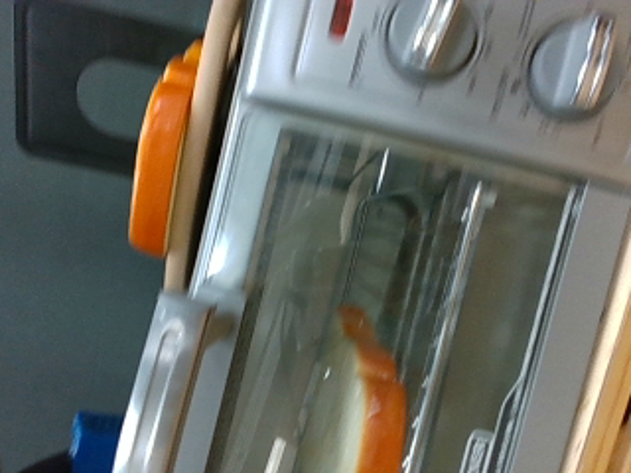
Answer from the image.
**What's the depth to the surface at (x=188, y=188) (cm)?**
Around 32.0 cm.

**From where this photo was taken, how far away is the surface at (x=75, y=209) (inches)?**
Around 23.1 in.

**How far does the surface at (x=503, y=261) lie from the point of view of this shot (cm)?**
Around 27.3 cm.

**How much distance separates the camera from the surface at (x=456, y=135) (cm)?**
Around 25.7 cm.

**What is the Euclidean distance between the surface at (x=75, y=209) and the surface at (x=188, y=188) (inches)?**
Around 12.4 in.

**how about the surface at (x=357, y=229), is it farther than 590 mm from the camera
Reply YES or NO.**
NO.

